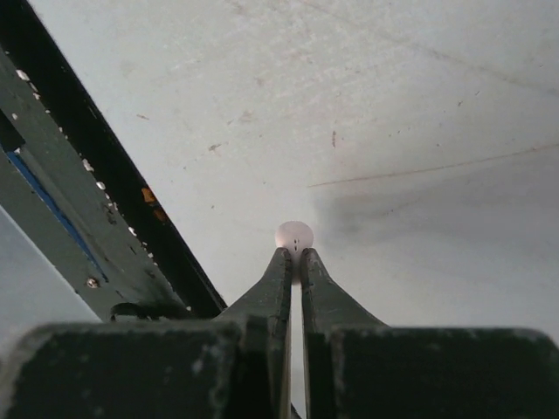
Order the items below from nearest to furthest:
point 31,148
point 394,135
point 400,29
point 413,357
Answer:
point 413,357
point 400,29
point 394,135
point 31,148

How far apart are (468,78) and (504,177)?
37 mm

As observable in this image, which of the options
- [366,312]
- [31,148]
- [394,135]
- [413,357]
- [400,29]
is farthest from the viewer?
[31,148]

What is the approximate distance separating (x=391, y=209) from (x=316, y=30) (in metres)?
0.074

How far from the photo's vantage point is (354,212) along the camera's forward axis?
16.1 centimetres

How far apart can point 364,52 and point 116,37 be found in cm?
10.7

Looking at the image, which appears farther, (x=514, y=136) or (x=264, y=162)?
(x=264, y=162)

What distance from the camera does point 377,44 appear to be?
0.393ft

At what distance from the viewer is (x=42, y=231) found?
0.925 ft

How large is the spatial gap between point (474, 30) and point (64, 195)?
0.804 ft

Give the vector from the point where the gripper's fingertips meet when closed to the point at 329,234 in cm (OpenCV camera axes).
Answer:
(1.7, -0.7, 2.5)

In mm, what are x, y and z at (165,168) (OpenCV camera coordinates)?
(-58, -21, 196)

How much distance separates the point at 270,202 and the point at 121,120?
8.5cm

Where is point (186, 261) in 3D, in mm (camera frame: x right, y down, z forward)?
(-63, 35, 259)

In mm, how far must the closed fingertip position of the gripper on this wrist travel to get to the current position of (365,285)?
53

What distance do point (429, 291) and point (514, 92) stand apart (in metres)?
0.094

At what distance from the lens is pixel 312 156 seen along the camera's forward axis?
15.5cm

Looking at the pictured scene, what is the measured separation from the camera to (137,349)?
0.034 m

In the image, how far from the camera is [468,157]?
0.418ft

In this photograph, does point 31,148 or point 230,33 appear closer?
point 230,33

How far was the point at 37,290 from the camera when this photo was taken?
363mm

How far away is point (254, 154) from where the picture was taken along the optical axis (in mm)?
167

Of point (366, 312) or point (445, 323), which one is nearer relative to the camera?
point (366, 312)

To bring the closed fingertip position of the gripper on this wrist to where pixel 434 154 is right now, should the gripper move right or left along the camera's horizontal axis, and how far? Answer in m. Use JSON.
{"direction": "right", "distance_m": 0.049}

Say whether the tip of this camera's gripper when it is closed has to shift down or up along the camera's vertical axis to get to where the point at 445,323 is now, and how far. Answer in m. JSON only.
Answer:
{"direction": "down", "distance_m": 0.036}

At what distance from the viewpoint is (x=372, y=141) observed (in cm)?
14.0

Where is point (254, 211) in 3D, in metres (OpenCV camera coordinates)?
(-0.012, 0.001, 0.187)
